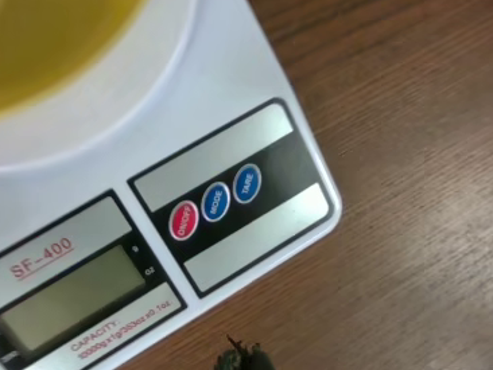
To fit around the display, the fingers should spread 18 mm.
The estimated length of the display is 52 mm.
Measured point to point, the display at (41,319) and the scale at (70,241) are 32 mm apart.
